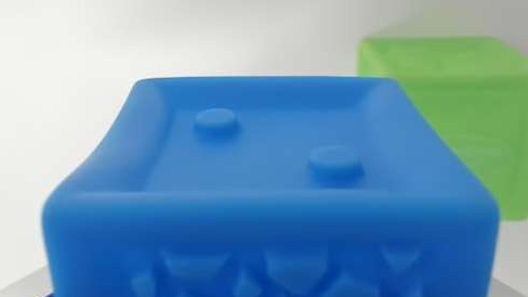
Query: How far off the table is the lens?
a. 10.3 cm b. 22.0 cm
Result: b
